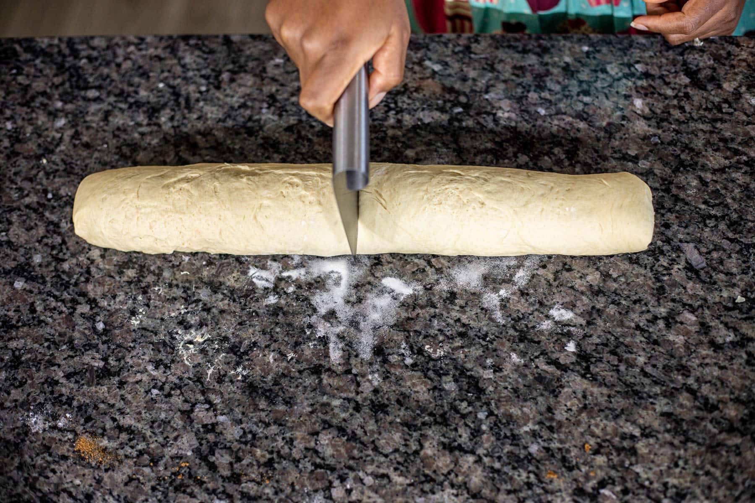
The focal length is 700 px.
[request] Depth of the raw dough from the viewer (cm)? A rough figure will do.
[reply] ~58 centimetres
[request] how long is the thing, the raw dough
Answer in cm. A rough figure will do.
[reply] ~48 centimetres
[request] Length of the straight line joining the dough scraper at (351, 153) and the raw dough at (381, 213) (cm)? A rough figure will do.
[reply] ~12 centimetres
